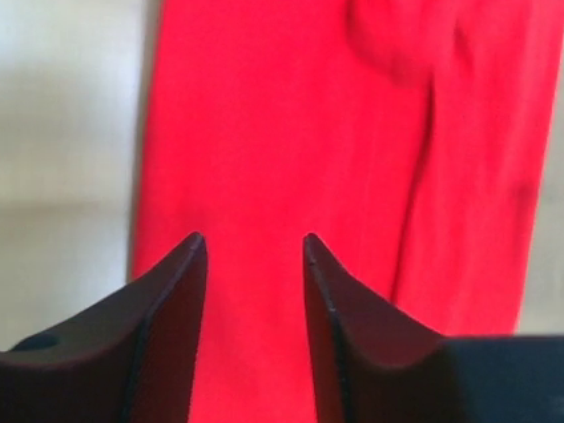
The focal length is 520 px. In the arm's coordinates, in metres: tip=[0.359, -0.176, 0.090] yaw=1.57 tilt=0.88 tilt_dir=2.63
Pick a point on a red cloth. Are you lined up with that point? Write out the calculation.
Red cloth: at (363, 17)
Spot straight below the gripper: (167, 206)
Offset right in the picture ≈ 0.096 m
Offset up in the picture ≈ 0.081 m
Picture right, in the arm's axes = (cos(yaw), sin(yaw)) = (cos(1.57), sin(1.57)) = (0.001, 1.000)
Picture up, in the arm's axes = (-sin(yaw), cos(yaw)) = (-1.000, 0.001)
Move = offset right × picture right + offset up × picture up = 0.096 × (0.001, 1.000) + 0.081 × (-1.000, 0.001) = (-0.081, 0.096) m
Goal = tip + move = (0.359, -0.176) + (-0.081, 0.096) = (0.278, -0.080) m
Distance to move = √((-0.081)² + 0.096²) = 0.126 m
Lined up (within 0.02 m)? 0.126 ≥ 0.02, so no
